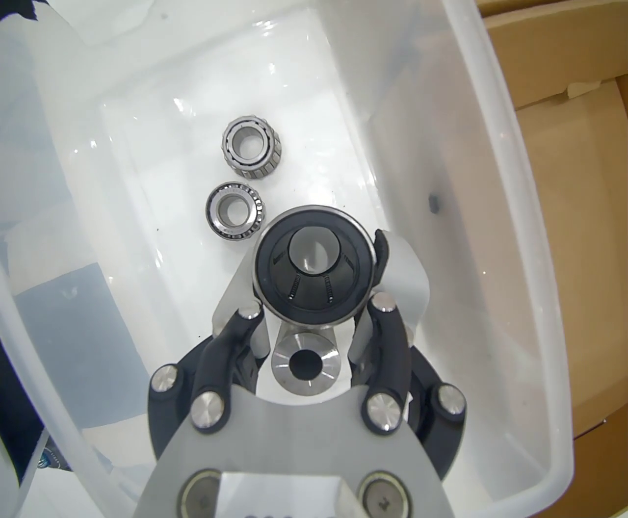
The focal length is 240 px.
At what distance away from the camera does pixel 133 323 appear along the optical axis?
0.581 ft

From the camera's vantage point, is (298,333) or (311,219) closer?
(311,219)

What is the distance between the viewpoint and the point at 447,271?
0.122 meters

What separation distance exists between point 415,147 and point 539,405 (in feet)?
0.401

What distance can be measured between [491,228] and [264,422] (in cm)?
9.5

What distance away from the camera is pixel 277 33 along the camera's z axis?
151 mm

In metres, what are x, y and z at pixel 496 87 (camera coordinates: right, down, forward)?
(0.056, -0.048, 0.064)

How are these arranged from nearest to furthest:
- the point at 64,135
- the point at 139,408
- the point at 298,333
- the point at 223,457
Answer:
the point at 223,457 → the point at 298,333 → the point at 64,135 → the point at 139,408

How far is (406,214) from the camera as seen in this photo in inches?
5.59

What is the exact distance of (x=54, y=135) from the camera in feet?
0.506

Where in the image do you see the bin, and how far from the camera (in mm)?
[496, 146], 68 mm

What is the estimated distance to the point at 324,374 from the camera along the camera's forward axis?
126 mm

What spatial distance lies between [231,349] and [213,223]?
98 mm

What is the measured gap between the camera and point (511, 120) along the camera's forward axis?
0.065m

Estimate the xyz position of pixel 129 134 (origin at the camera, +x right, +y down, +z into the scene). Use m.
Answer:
(-0.127, -0.082, 0.161)

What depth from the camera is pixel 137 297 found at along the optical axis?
17.5 centimetres

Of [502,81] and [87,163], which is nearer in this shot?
[502,81]

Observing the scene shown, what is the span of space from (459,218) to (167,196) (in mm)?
180
